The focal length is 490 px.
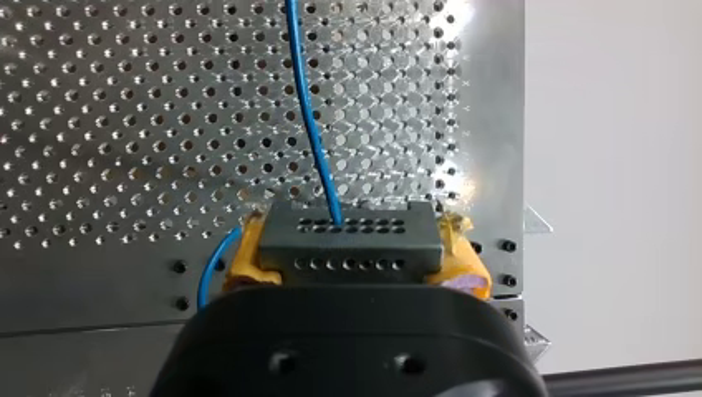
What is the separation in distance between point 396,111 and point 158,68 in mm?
187

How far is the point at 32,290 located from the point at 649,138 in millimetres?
536

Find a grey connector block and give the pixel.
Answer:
(348,234)

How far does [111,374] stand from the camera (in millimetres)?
401

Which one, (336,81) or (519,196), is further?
(519,196)

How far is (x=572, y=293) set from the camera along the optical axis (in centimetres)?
47.3

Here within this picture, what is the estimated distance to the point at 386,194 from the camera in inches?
16.06

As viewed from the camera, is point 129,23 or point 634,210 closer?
point 129,23

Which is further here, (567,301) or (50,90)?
(567,301)

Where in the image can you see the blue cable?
(310, 116)

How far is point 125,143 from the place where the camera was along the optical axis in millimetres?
381

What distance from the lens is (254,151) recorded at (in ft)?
1.286

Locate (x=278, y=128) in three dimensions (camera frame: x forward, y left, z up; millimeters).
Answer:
(392, 56, 60)

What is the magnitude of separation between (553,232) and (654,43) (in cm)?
18.7

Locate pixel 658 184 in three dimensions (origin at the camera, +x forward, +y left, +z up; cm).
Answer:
(45.7, -28.3, 1.8)

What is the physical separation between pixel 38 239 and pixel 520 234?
38.6cm

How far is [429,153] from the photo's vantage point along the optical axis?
408mm

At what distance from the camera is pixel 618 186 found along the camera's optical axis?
0.453 metres

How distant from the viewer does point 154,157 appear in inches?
15.13
